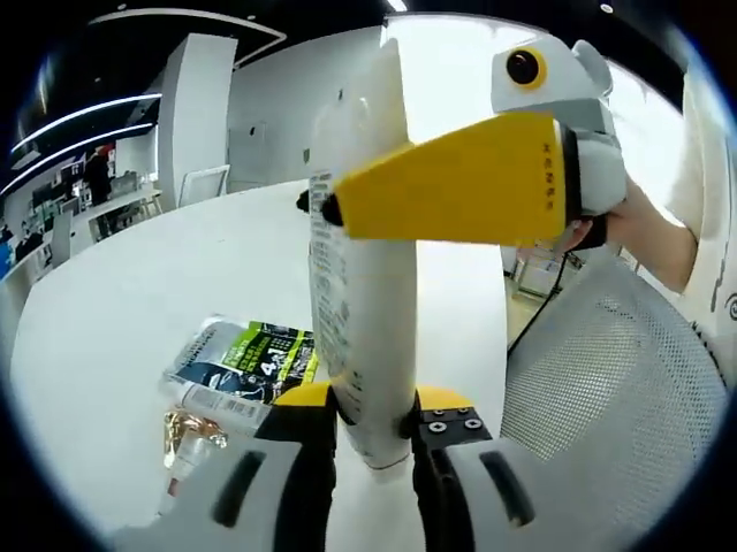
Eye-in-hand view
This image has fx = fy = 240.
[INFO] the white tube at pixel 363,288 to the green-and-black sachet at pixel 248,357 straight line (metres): 0.214
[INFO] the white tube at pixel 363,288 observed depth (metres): 0.062
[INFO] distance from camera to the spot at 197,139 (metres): 1.823
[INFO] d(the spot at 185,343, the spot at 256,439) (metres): 0.245
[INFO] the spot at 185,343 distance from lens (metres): 0.214
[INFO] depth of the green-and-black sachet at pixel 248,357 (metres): 0.215
